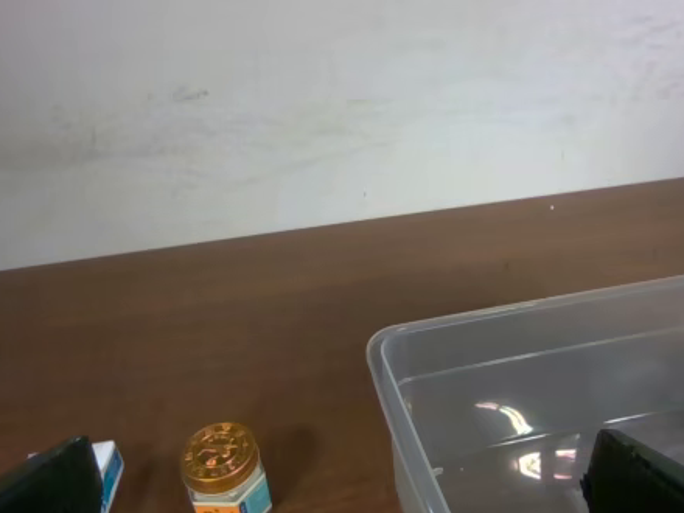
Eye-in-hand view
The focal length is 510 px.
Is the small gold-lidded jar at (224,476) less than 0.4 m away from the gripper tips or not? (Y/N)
Y
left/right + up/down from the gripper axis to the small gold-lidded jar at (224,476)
left by 0.061 m, down by 0.125 m
